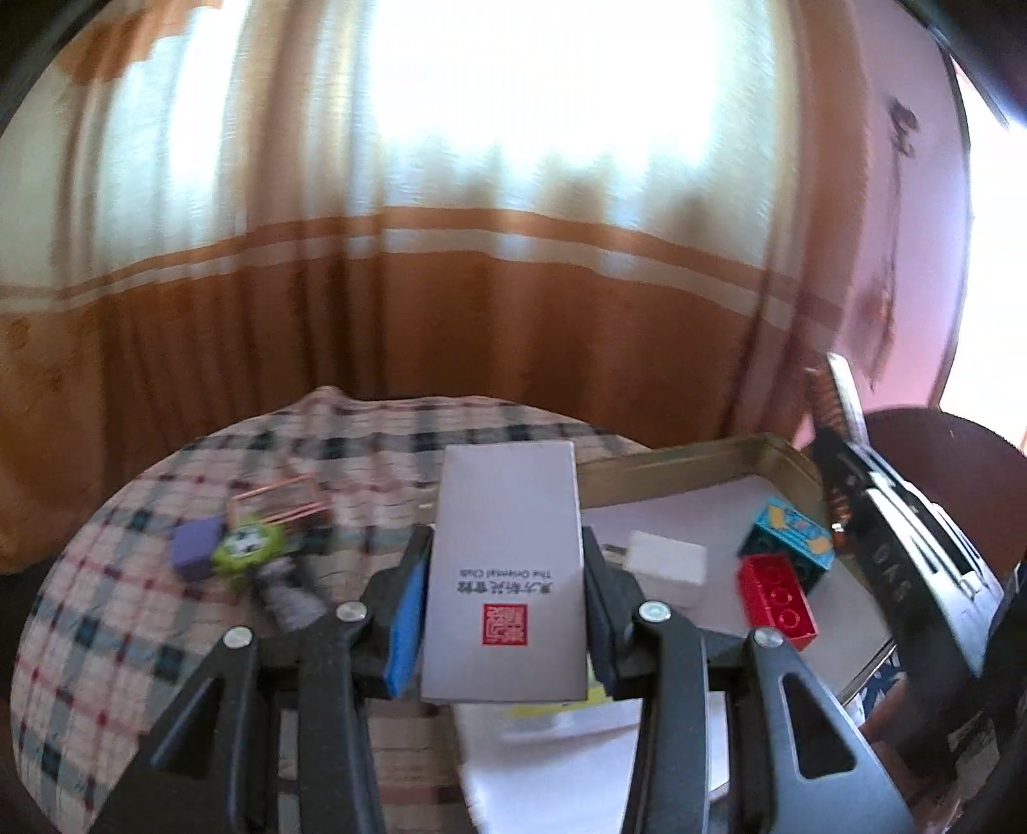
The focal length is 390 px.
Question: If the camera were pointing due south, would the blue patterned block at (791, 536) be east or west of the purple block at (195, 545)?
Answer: West

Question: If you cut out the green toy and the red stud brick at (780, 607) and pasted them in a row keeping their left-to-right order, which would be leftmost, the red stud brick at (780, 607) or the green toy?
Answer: The green toy

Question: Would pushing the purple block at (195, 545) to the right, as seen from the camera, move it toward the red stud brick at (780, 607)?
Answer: Yes

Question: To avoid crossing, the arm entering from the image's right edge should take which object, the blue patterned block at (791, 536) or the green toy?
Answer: The blue patterned block

